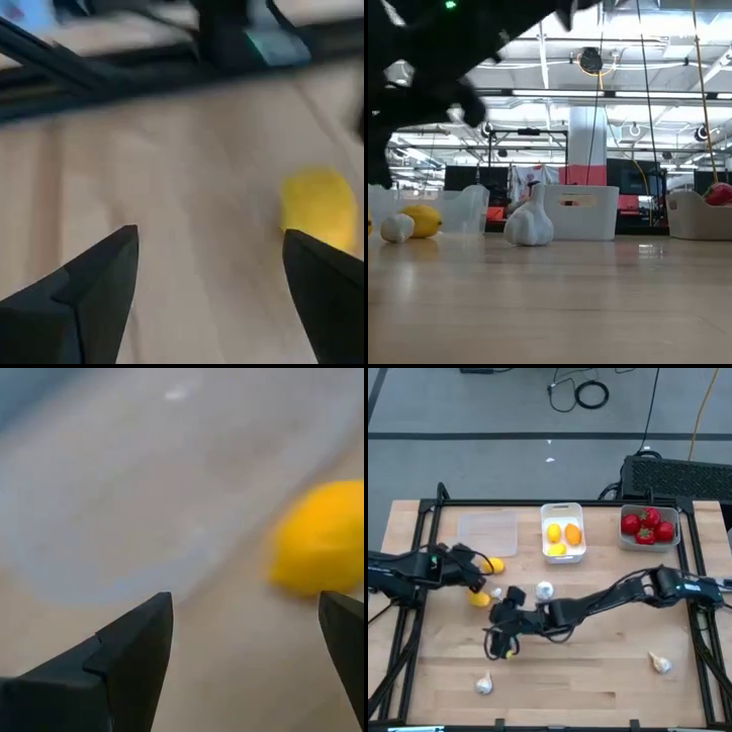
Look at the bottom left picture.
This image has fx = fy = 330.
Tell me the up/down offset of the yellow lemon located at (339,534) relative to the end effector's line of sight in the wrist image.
up by 0.6 inches
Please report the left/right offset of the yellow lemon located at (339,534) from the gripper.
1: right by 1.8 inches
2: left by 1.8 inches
1: right by 1.8 inches
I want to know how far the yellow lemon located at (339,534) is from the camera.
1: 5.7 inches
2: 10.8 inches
1: 5.7 inches
